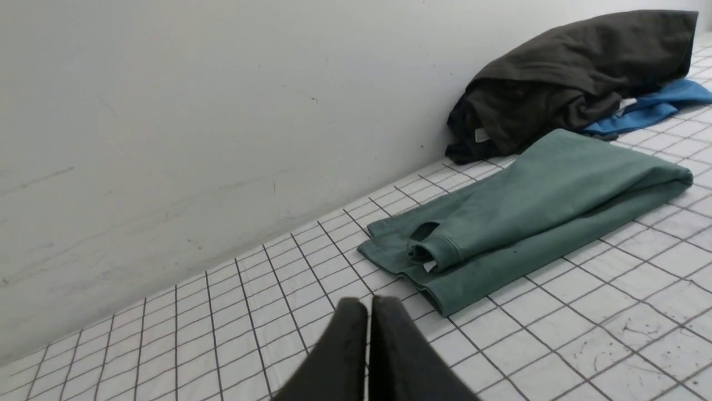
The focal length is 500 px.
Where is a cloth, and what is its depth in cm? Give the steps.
Pixel: (579, 184)
Opposite edges: (399, 274), (639, 153)
Apparent size = sqrt((639 - 399)^2 + (274 - 153)^2) = 269 px
Actual size ≈ 31.1 cm
Distance = focal length * actual size / apparent size = 500 * 31.1 / 269 = 57.8 cm
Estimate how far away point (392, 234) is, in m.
0.697
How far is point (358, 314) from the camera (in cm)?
10.3
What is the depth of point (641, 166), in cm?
55.6
